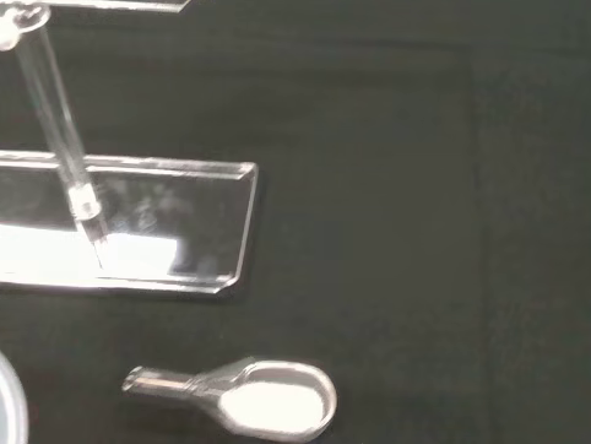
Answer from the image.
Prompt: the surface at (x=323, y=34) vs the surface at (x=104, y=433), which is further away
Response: the surface at (x=323, y=34)

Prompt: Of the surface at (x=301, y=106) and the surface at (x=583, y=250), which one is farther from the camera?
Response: the surface at (x=301, y=106)

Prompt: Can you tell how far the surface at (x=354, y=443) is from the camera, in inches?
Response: 14.7 in

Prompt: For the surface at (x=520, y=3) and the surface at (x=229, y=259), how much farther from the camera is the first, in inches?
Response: 6.9 in

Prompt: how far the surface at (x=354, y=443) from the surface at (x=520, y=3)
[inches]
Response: 16.4 in

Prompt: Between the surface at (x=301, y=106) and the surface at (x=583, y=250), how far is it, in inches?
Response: 8.5 in

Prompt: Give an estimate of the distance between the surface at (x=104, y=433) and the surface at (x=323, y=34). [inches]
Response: 13.9 in

